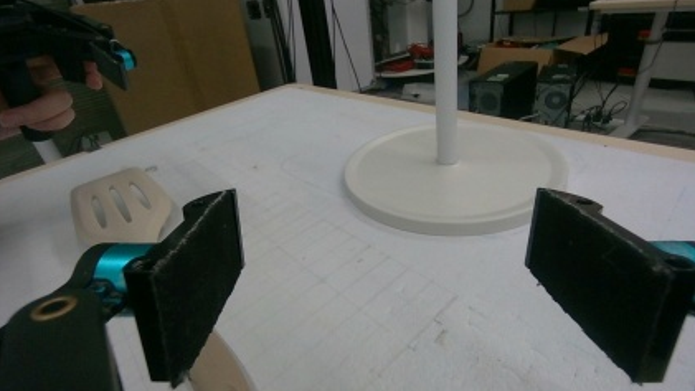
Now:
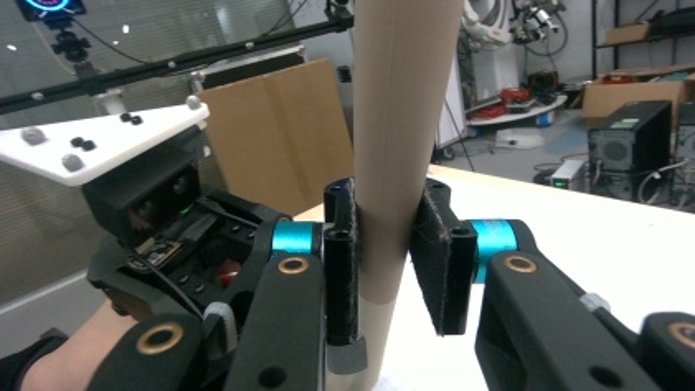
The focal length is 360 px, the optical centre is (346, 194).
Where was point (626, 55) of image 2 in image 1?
[519, 23]
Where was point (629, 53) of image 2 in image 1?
[521, 22]
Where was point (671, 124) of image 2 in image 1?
[535, 83]
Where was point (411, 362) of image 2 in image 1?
hidden
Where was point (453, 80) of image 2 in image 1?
[363, 25]
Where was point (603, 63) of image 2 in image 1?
[499, 29]
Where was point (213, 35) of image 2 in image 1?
out of view
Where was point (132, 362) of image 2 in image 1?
on the gripper
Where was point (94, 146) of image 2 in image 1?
out of view
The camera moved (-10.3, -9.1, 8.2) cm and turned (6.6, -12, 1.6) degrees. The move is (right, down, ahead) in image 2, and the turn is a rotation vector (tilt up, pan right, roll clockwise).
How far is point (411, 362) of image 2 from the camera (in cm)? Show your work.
In image 1: hidden, so can't triangulate
Depth ~ 30.9 cm
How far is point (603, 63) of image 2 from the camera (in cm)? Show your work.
In image 1: (499, 29)
Lens distortion: small
Without the rotation = (499, 29) rotated by (-6.6, 12, -1.6) degrees = (583, 55)
Disparity in x = 583 - 603 = -20 px
Pixels from centre = 583 - 346 = 237 px
Depth = (focal length * move right - pixels from centre * move ahead) / disparity = (360 * (-10.3) - 237 * 8.2) / (-20) = (-3708 - 1943.4) / (-20) = -5651.4 / (-20) = 282.6 cm
